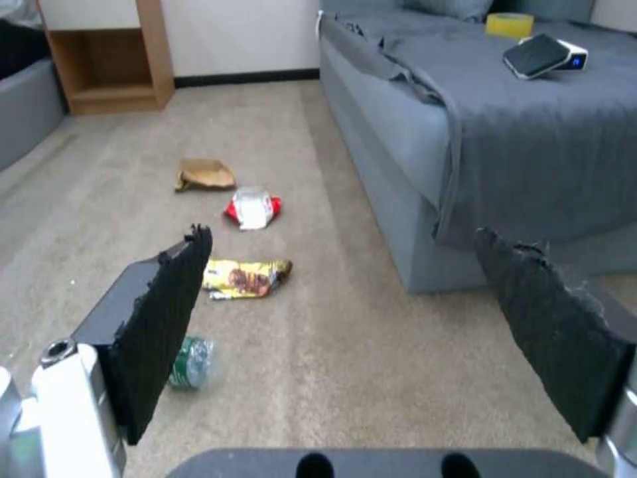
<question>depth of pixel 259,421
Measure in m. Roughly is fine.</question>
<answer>0.50 m.</answer>
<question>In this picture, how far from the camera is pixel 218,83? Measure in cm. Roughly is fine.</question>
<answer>184 cm.</answer>
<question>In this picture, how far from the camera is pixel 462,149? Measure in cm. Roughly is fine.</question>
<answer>48 cm.</answer>
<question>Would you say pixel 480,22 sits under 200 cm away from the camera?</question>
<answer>Yes.</answer>
